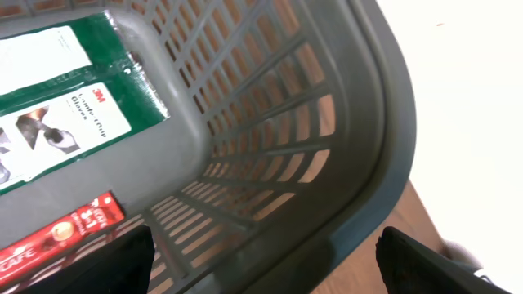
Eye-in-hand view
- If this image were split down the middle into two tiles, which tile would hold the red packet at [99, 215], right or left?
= left
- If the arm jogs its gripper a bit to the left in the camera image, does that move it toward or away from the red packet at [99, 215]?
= toward
